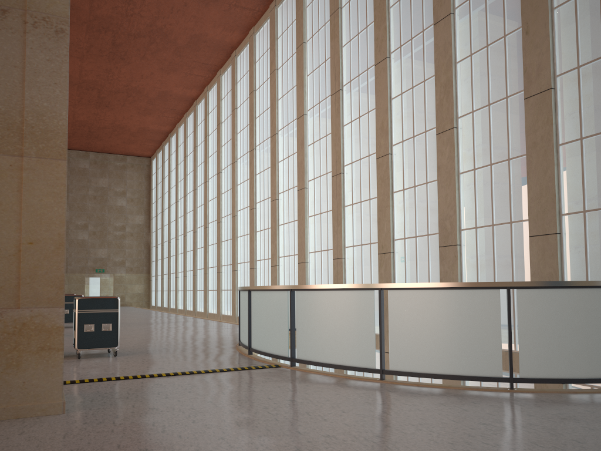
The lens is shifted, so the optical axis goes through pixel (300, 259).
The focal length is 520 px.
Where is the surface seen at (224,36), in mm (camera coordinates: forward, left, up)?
(32107, 4699, 13770)

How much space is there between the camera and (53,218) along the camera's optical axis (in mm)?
7225

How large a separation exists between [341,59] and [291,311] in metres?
14.2

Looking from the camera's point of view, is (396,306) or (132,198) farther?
(132,198)

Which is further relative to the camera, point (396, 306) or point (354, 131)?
point (354, 131)

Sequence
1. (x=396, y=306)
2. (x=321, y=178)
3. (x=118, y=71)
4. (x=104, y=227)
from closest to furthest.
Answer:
(x=396, y=306), (x=321, y=178), (x=118, y=71), (x=104, y=227)

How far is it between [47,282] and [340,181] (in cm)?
1556

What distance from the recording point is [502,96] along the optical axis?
13996mm

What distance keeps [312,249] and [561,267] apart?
1289cm

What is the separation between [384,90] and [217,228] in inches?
806

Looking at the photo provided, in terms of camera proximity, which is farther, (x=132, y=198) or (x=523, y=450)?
(x=132, y=198)

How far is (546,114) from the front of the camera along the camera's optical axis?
1259cm

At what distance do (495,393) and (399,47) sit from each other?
13699 millimetres

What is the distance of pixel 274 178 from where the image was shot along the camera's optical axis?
2757 cm

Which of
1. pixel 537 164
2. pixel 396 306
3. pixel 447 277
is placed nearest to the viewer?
pixel 396 306

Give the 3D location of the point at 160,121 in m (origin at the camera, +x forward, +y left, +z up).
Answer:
(47.96, 12.93, 12.76)

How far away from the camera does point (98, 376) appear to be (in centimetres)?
1021

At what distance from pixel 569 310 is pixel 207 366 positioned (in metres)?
7.28

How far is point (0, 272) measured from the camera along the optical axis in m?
6.93

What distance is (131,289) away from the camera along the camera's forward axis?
59360 millimetres

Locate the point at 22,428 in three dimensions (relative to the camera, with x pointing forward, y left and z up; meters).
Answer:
(6.38, 3.42, -2.07)

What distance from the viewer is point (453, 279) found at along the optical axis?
50.4ft

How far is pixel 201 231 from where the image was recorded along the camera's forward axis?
41.0 m
